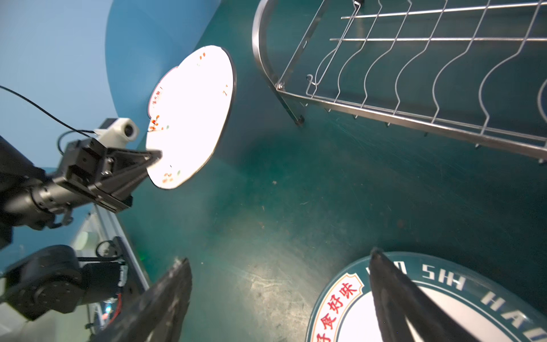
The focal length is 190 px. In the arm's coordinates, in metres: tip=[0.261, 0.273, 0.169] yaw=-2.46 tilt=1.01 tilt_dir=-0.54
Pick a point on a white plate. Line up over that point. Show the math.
White plate: at (192, 108)
Where the gripper would land: (341, 265)
Offset right in the picture ≈ -0.165 m
Offset up in the picture ≈ 0.192 m
Picture right, in the arm's axes = (cos(yaw), sin(yaw)) = (cos(-2.46), sin(-2.46)) = (-0.777, -0.630)
Picture up, in the arm's axes = (-sin(yaw), cos(yaw)) = (0.630, -0.777)
Move = offset right * picture right + offset up * picture up = -0.165 * (-0.777, -0.630) + 0.192 * (0.630, -0.777) = (0.249, -0.045) m
Target = tip + move = (0.261, 0.273) + (0.249, -0.045) = (0.510, 0.228) m
Distance to move = sqrt(0.249^2 + (-0.045)^2) = 0.253 m
Already lined up (within 0.02 m)? 0.253 >= 0.02, so no
